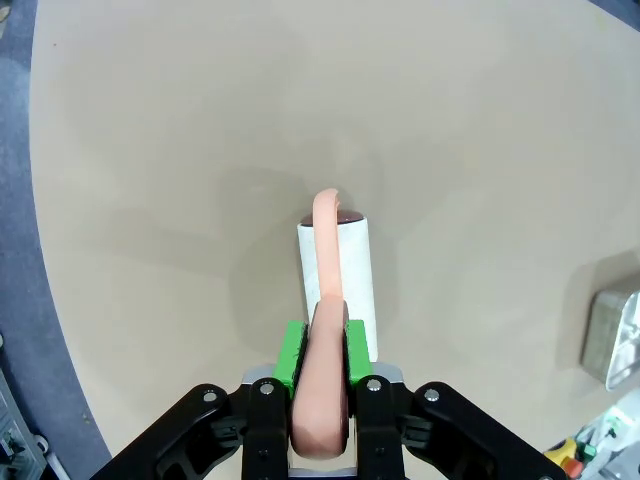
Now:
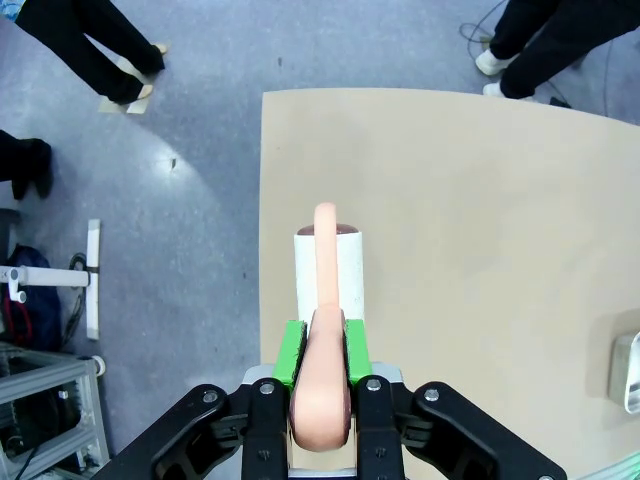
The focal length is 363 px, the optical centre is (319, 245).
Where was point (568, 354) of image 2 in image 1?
[539, 322]
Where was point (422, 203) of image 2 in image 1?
[307, 101]
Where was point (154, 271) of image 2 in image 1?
[26, 217]
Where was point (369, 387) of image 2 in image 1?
on the gripper
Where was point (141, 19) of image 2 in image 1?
out of view
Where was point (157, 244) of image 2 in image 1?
[24, 185]
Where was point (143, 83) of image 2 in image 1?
out of view
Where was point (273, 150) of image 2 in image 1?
[49, 47]
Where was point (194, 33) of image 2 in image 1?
out of view
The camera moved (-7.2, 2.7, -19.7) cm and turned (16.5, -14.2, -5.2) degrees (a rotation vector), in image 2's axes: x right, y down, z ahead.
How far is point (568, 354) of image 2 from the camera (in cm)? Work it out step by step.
Same point in image 1: (539, 322)
Lens distortion: too large to triangulate
Depth by eye: about 41.7 cm
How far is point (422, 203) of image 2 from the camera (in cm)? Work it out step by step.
Same point in image 1: (307, 101)
Lens distortion: too large to triangulate
Depth by eye: about 44.4 cm
